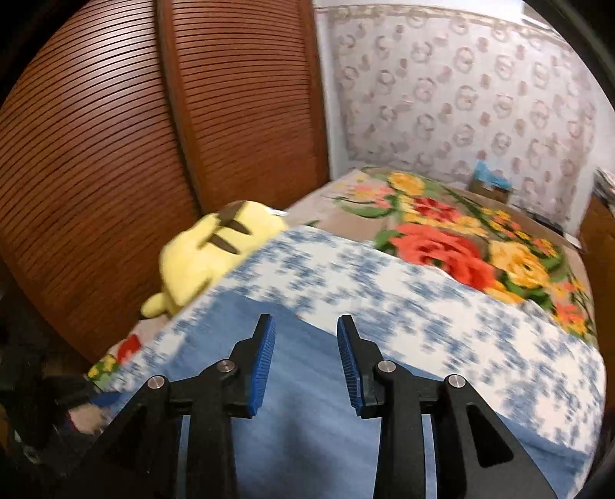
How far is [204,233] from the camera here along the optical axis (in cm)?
54.0

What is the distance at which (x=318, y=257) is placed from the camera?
359 mm

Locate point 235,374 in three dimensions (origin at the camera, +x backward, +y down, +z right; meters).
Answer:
(-0.074, 0.038, -0.024)

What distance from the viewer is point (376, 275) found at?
1.048ft

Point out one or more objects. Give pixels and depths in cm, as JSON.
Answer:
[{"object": "brown slatted wardrobe doors", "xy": [115, 154], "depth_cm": 44.4}, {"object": "flowered blanket", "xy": [461, 238], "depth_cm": 77.2}, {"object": "jeans", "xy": [292, 418], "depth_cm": 16.6}]

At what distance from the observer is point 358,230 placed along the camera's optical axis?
794 millimetres

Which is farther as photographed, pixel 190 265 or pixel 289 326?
pixel 190 265

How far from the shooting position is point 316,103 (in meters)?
0.973

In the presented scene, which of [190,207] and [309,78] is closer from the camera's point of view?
[190,207]

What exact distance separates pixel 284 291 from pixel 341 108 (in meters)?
2.009

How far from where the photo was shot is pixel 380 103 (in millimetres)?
1519

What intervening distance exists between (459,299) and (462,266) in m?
0.505

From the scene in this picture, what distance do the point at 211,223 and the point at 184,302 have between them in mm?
204

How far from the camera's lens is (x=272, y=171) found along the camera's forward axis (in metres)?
0.924

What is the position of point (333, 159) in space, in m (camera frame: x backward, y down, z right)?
(-2.076, -0.975, 0.267)

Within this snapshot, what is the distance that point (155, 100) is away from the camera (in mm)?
466

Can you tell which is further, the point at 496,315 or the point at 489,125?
the point at 489,125

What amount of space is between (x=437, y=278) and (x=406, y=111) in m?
1.746
